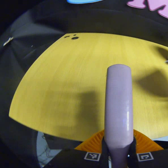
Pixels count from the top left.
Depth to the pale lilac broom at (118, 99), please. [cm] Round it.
10 cm
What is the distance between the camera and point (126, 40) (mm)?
492 mm
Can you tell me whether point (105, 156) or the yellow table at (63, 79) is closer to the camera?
point (105, 156)
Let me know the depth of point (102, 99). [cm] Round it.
26 cm
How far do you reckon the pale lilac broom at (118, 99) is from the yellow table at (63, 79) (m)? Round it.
0.26 m
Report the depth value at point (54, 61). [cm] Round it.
41 cm
